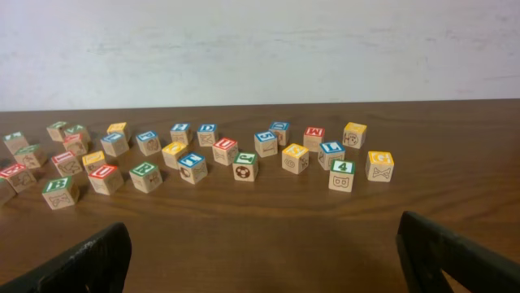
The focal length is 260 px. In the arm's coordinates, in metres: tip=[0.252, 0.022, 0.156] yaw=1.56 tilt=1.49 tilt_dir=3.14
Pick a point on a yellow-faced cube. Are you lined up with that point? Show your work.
Yellow-faced cube: pixel (354, 133)
Where the gripper would land if lowered straight down: below the picture
Gap right in the picture ~ 0.149 m
Gap up in the picture ~ 0.321 m
Picture right, in the arm's axes = (cos(yaw), sin(yaw)) = (cos(1.56), sin(1.56)) = (0.011, 1.000)
Picture up, in the arm's axes = (-sin(yaw), cos(yaw)) = (-1.000, 0.011)
Move = gap right * picture right + gap up * picture up = 0.149 * (0.011, 1.000) + 0.321 * (-1.000, 0.011) = (-0.319, 0.153) m
Target = tip + move = (0.252, 0.022) + (-0.319, 0.153) = (-0.067, 0.175) m
Length of the move = sqrt((-0.319)**2 + 0.153**2) = 0.354 m
Lined up (within 0.02 m)? 0.354 >= 0.02, so no
